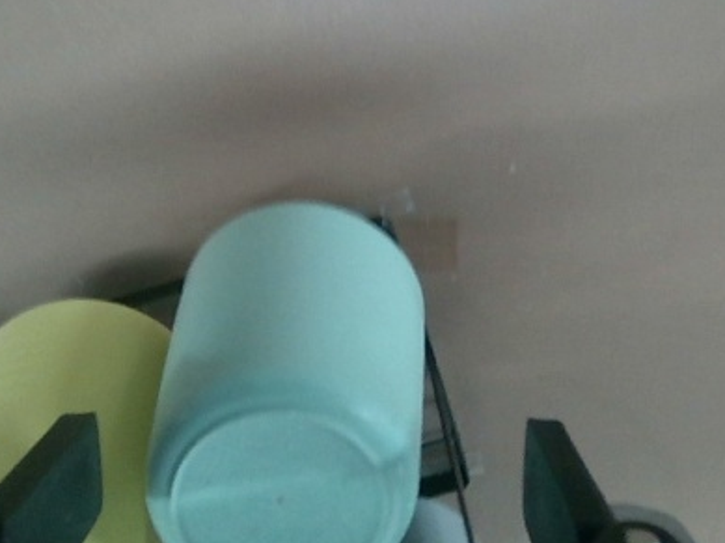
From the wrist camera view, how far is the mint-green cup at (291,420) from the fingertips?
Looks like 13 millimetres.
